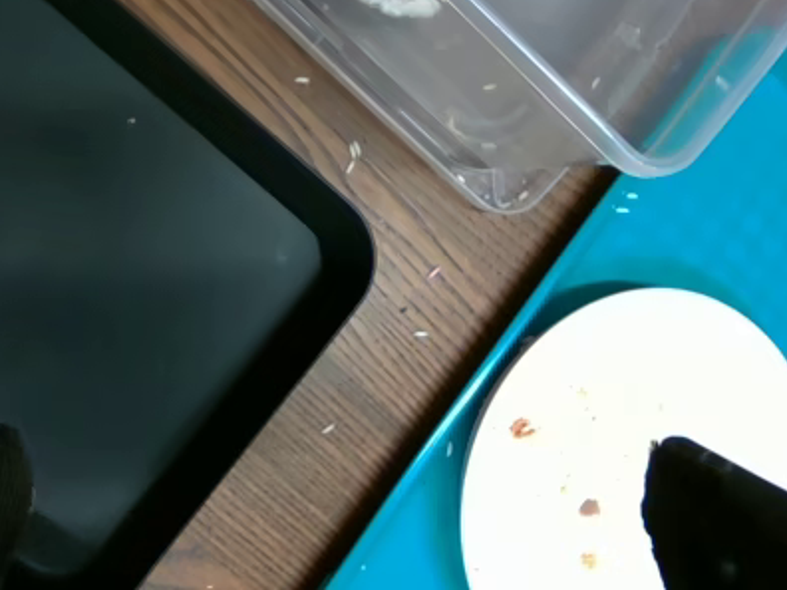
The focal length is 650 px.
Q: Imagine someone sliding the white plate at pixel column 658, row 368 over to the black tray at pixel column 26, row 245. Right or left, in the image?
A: Left.
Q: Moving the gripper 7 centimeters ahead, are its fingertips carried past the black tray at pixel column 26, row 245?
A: No.
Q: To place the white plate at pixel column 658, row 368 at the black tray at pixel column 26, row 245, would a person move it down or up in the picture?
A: Up.
